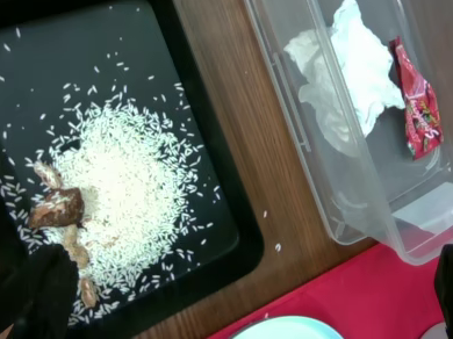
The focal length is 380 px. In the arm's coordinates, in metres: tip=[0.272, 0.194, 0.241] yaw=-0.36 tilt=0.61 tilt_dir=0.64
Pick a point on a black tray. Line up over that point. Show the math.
Black tray: at (73, 15)
Spot straight below the gripper: (153, 179)
Gap right in the image ≈ -0.069 m
Gap up in the image ≈ 0.138 m
Image right, in the arm's axes = (cos(yaw), sin(yaw)) = (cos(-0.36), sin(-0.36)) = (0.936, -0.352)
Image up, in the arm's axes = (-sin(yaw), cos(yaw)) = (0.352, 0.936)
Move = gap right · image right + gap up · image up = -0.069 · (0.936, -0.352) + 0.138 · (0.352, 0.936) = (-0.016, 0.153) m
Goal = tip + move = (0.272, 0.194) + (-0.016, 0.153) = (0.256, 0.347) m
Distance to move = √((-0.016)² + 0.153²) = 0.154 m
Lined up before moving (within 0.02 m)? 0.154 ≥ 0.02, so no
